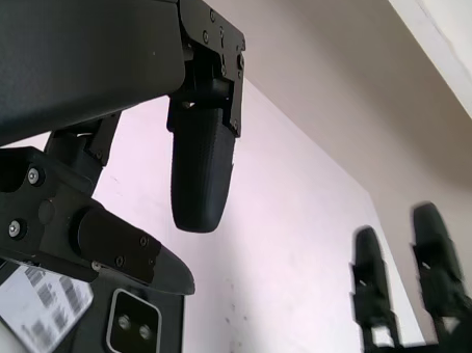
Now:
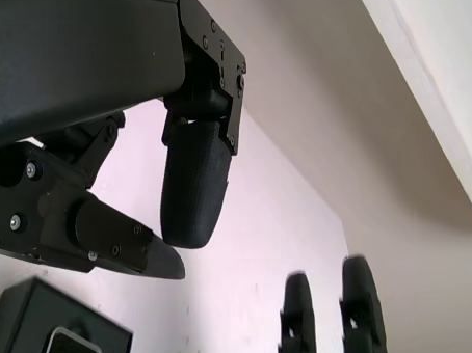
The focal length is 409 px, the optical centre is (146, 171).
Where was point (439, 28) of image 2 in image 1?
out of view
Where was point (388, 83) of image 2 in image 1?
[403, 51]
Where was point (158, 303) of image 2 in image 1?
[202, 273]
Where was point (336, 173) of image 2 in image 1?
[360, 147]
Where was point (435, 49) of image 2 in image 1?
[446, 11]
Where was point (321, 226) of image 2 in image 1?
[351, 199]
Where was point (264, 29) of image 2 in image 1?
[276, 12]
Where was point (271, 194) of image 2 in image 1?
[298, 171]
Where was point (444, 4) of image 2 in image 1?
out of view
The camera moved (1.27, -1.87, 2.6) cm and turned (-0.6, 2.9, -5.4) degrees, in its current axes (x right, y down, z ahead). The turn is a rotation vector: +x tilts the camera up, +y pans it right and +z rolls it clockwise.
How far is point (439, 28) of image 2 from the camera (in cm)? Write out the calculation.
In image 1: out of view, so can't triangulate
Estimated depth ≈ 43.6 cm
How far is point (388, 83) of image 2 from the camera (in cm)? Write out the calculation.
In image 1: (403, 51)
Lens distortion: small
Without the rotation = (403, 51) rotated by (0.6, -2.9, 5.4) degrees = (386, 73)
Disparity in y = 73 - 83 = -10 px
Pixels from centre = 73 - 171 = -98 px
Depth = (focal length * move down - pixels from centre * move ahead) / disparity = (409 * (-1.87) - (-98) * 2.6) / (-10) = (-764.83 - (-254.8)) / (-10) = -510.03 / (-10) = 51.0 cm
